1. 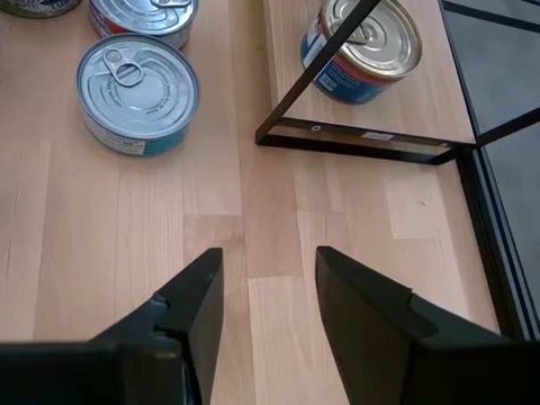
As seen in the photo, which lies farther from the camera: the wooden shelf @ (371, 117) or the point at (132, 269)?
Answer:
wooden shelf @ (371, 117)
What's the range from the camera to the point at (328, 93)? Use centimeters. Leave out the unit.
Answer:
29.5
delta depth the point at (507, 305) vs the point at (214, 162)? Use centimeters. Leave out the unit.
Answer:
5.6
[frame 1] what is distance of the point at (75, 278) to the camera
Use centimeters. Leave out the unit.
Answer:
22.6
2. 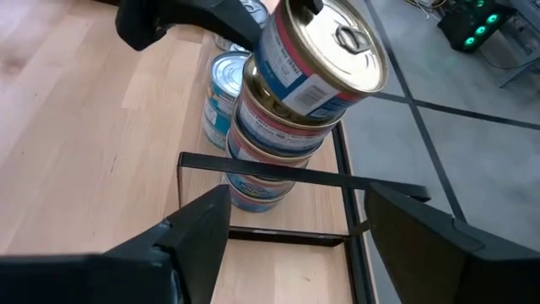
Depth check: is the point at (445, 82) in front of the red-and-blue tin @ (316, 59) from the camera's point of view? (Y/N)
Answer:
N.
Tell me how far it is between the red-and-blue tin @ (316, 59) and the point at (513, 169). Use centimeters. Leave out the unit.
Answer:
252.2
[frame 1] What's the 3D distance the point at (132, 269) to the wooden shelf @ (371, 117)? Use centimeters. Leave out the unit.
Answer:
22.0
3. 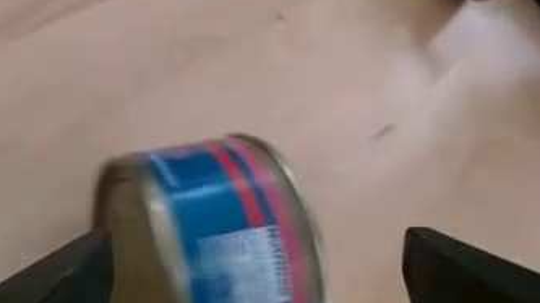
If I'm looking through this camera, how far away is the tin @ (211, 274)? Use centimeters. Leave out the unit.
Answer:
12.8
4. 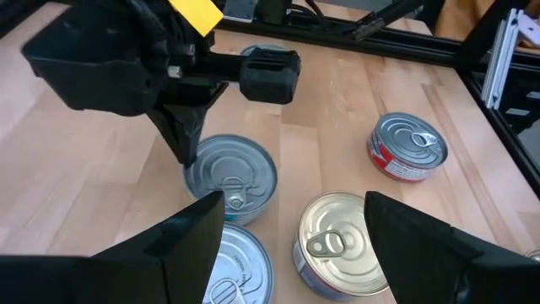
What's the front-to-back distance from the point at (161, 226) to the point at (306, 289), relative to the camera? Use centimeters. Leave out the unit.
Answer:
15.5
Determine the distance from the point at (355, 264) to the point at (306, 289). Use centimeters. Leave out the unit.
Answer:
5.0
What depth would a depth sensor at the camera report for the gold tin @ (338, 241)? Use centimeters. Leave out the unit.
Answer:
21.5
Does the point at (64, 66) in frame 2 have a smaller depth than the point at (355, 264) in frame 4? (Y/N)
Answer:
N.
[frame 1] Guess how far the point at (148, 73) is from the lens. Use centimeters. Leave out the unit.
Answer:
25.8
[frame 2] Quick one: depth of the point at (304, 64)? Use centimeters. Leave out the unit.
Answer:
15.3
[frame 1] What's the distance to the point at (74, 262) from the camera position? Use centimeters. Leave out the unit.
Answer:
22.9
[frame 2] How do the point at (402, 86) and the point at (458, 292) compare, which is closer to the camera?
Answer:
point at (458, 292)
